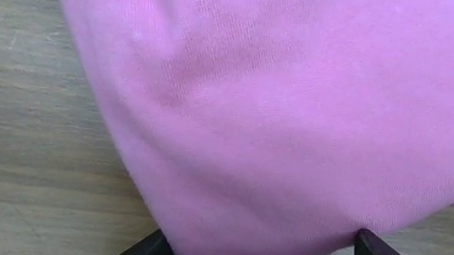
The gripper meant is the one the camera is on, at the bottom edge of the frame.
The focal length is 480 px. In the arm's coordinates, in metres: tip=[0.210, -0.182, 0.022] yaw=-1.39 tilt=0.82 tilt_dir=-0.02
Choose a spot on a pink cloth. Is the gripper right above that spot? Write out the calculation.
Pink cloth: at (320, 61)
Going straight down, the gripper lands at: (261, 242)
Gap right in the image ~ 0.017 m
Gap up in the image ~ 0.055 m
Image right, in the arm's axes = (cos(yaw), sin(yaw)) = (cos(-1.39), sin(-1.39)) = (0.180, -0.984)
Image up, in the arm's axes = (-sin(yaw), cos(yaw)) = (0.984, 0.180)
Move = gap right * image right + gap up * image up = 0.017 * (0.180, -0.984) + 0.055 * (0.984, 0.180) = (0.057, -0.007) m
New position = tip + move = (0.210, -0.182) + (0.057, -0.007) = (0.267, -0.189) m
Distance to move = sqrt(0.057**2 + (-0.007)**2) = 0.057 m
Lined up (within 0.02 m)? 0.057 >= 0.02, so no
